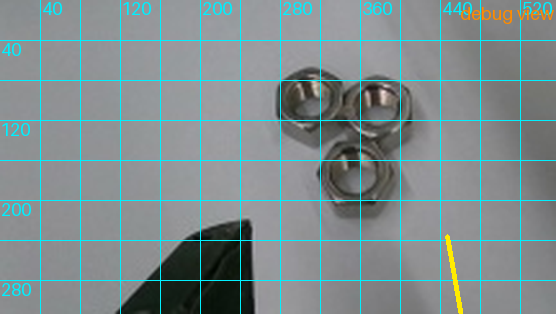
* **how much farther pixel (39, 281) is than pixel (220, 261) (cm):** 9.9
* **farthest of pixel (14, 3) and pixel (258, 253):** pixel (14, 3)
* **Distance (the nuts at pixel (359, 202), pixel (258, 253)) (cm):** 3.5
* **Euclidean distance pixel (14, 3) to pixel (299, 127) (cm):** 12.8
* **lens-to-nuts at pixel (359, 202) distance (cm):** 16.9
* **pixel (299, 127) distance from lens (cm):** 17.9
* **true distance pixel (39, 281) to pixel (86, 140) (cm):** 4.9
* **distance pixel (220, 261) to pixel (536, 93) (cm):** 13.6
